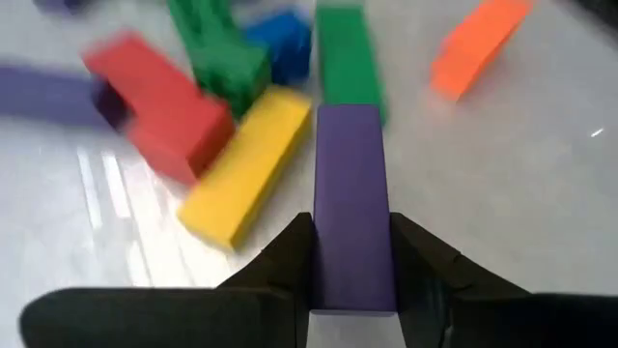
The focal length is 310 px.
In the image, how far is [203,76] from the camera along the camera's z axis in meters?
0.141

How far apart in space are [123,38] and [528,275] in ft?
0.710

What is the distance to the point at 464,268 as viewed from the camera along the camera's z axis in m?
0.067

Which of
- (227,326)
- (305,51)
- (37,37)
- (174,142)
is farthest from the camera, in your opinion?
(37,37)

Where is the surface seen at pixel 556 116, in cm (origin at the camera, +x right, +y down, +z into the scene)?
(14.6, -3.6, 18.4)

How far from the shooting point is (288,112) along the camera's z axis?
14.9 centimetres

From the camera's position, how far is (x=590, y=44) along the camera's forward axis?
0.219m

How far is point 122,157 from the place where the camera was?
0.492 ft

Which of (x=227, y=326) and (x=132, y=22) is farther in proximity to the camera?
(x=132, y=22)

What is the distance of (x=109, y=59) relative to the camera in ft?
0.461

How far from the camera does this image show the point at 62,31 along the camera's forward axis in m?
0.189

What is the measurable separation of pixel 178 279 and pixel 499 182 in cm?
15.8

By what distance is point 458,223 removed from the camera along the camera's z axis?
5.74 inches

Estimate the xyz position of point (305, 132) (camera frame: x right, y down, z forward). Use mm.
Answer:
(-3, -22, 159)

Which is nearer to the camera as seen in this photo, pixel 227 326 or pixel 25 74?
pixel 227 326

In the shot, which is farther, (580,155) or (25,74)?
(580,155)

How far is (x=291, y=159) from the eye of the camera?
0.154m

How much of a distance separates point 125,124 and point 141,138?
45 millimetres

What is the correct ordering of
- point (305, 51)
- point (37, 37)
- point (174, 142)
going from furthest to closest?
point (37, 37)
point (305, 51)
point (174, 142)

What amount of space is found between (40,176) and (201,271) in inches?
3.55

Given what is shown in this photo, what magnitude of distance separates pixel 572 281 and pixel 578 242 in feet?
0.070

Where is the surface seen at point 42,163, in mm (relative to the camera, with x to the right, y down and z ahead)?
(-126, -6, 145)

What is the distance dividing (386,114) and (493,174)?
0.209 ft
